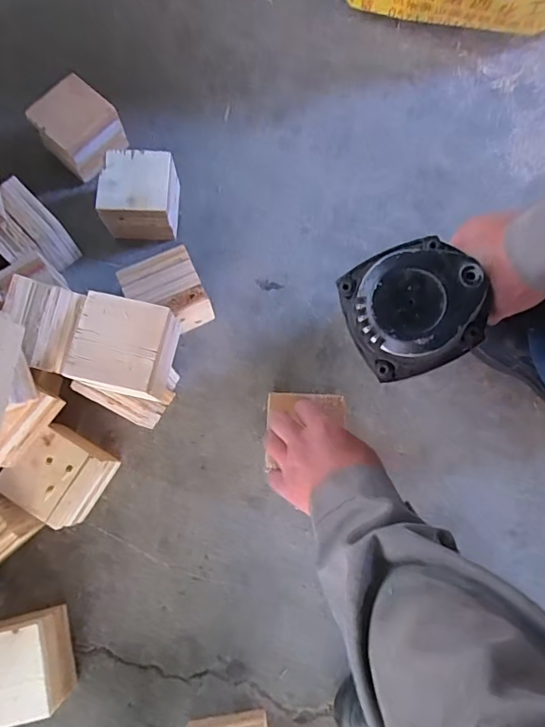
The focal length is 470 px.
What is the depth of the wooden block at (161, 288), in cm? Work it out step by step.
Opposite edges: (149, 257), (184, 333)
Real size ≈ 11.1 cm
Size in the image = √((184 - 149)² + (333 - 257)²) = 84 px
Distance = focal length × real size / size in the image = 470 × 11.1 / 84 = 62.1 cm
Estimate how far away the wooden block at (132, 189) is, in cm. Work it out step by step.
Opposite edges: (137, 149), (137, 240)
Real size ≈ 12.8 cm
Size in the image = 240 - 149 = 91 px
Distance = focal length × real size / size in the image = 470 × 12.8 / 91 = 66.1 cm
